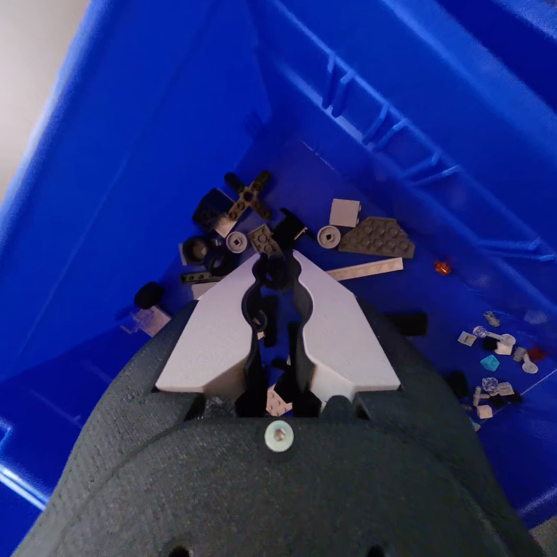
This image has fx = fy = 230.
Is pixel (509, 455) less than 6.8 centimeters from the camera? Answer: no
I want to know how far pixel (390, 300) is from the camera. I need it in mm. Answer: Roughly 165 millimeters.
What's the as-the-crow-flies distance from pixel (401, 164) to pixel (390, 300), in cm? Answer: About 9.6 centimeters, straight-line.
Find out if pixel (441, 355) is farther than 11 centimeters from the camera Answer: yes
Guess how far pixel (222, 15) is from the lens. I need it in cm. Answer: Depth: 8.0 centimeters.
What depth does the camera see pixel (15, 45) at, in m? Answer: Maybe 0.162 meters.
